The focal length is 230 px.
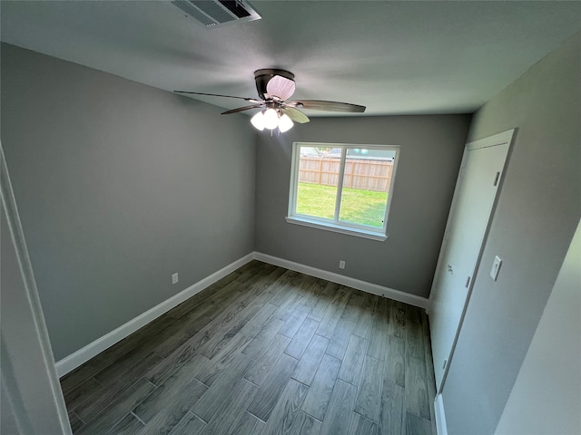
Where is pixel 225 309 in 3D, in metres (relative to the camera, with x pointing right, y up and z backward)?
(-0.75, -1.06, -2.69)

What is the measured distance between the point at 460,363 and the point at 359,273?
172cm

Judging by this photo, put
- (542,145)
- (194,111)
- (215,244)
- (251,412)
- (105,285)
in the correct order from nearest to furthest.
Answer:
(542,145) → (251,412) → (105,285) → (194,111) → (215,244)

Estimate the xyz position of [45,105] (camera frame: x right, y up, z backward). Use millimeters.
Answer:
(-1583, 725, -1512)

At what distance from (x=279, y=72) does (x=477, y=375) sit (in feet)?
6.87

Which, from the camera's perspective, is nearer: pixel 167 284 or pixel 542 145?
pixel 542 145

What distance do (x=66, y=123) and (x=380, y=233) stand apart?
10.5ft

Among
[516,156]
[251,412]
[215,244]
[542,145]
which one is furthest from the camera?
[215,244]

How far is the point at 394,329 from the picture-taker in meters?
2.53

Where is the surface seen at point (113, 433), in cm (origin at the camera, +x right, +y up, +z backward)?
(-112, -137, -148)

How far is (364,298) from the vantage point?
3055 mm

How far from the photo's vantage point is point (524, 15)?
2.78 ft

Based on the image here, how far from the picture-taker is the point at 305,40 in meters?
1.10

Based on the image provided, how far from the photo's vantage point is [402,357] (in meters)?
2.19

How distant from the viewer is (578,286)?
70 centimetres

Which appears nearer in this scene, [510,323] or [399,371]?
[510,323]

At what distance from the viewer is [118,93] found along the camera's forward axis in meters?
1.85

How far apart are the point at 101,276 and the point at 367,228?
2.92 meters

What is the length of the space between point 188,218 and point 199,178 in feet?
1.59

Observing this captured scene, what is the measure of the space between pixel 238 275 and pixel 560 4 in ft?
11.5

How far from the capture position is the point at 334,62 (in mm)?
1336

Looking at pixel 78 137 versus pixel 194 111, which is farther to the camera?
pixel 194 111

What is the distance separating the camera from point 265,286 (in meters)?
3.20
